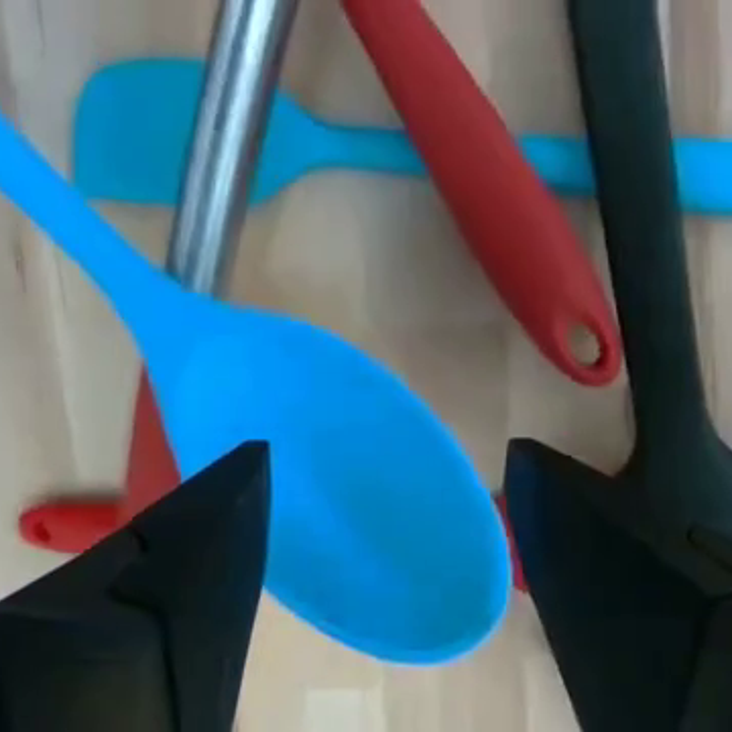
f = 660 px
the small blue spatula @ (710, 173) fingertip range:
114 millimeters
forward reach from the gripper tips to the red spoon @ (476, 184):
71 millimeters
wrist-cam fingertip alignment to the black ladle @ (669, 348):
right: 73 millimeters, up: 0 millimeters
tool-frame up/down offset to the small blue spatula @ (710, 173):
up: 43 millimeters
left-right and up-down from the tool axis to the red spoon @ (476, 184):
right: 22 millimeters, up: 40 millimeters
